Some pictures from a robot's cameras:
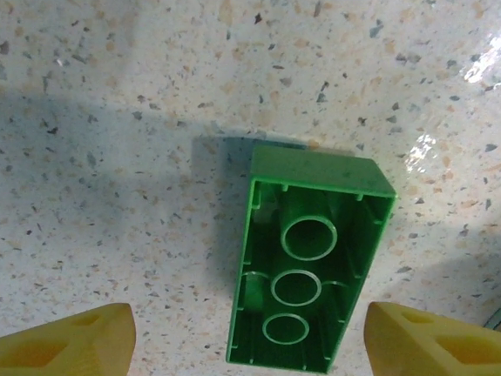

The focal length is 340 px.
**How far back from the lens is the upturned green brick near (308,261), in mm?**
88 millimetres.

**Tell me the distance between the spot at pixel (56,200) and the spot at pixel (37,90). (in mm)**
34 millimetres.

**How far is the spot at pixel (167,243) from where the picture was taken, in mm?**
111 millimetres.

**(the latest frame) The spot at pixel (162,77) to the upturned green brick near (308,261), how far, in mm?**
60 millimetres.

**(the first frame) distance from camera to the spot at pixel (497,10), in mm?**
75 millimetres.

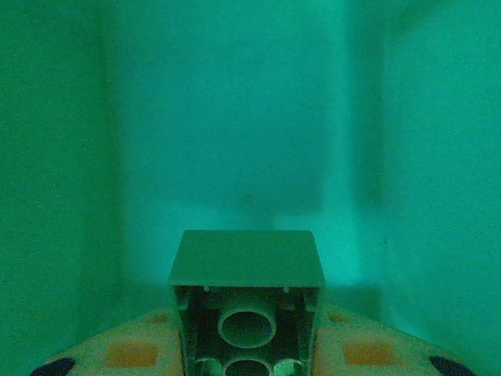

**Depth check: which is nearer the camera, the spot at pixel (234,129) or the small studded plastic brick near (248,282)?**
The small studded plastic brick near (248,282).

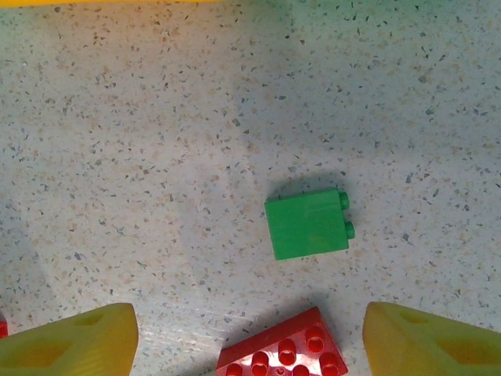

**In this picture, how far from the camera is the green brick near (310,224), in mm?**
174 millimetres.

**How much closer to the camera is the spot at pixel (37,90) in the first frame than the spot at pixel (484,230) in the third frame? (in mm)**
94 millimetres.

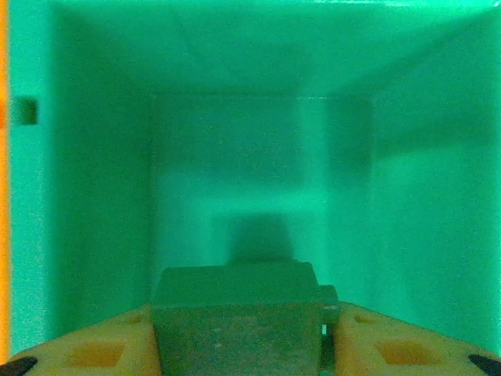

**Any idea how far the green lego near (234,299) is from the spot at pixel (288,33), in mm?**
77 millimetres.

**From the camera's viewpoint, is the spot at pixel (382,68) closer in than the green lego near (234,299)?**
No.

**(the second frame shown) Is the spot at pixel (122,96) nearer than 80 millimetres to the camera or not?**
No.

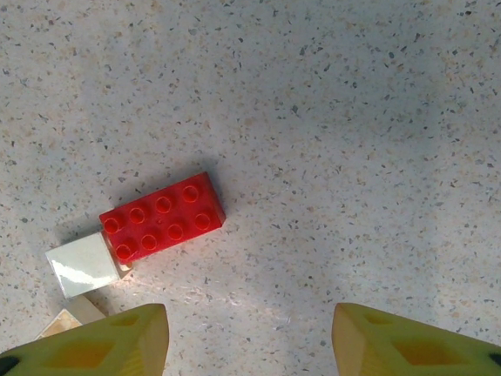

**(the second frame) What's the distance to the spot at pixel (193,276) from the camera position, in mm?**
69 millimetres.

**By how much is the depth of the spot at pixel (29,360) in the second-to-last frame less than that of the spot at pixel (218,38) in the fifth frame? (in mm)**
130 millimetres.

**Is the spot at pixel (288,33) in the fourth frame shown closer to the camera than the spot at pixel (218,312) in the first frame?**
Yes.

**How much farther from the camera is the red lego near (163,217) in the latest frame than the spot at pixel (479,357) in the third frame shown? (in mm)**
118 millimetres.

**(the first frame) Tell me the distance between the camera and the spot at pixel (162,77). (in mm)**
86 millimetres.

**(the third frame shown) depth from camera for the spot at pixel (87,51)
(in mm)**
193 millimetres.

